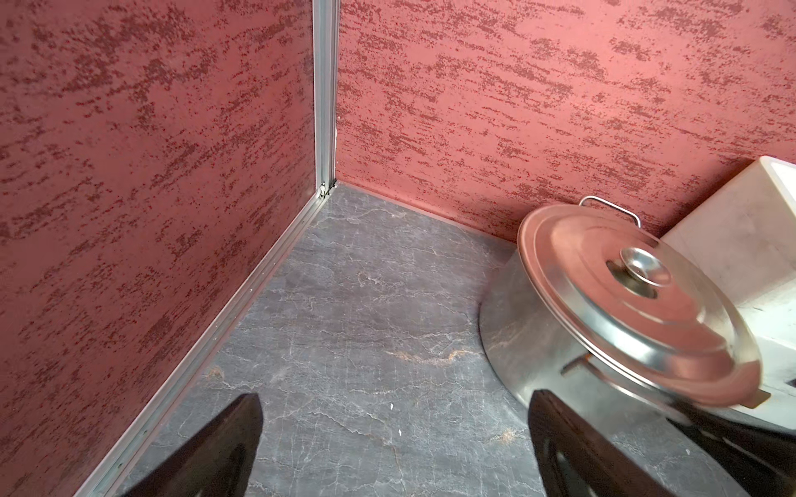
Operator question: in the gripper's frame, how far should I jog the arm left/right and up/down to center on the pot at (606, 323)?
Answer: 205 millimeters to the right, 97 millimeters down
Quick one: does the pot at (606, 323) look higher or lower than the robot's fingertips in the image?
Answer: higher
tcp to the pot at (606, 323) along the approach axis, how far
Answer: 148 millimeters
